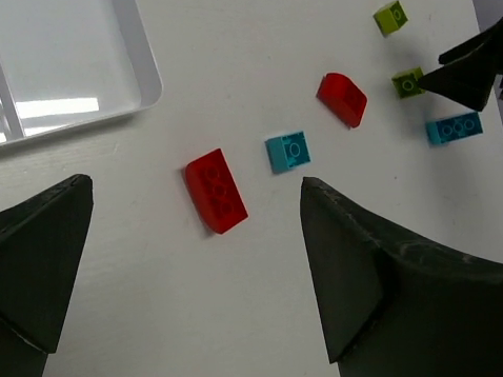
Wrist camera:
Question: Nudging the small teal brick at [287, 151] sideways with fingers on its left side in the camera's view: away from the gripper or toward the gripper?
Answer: away from the gripper

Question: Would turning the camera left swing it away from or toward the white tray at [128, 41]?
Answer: toward

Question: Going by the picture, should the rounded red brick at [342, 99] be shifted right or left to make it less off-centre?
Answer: left

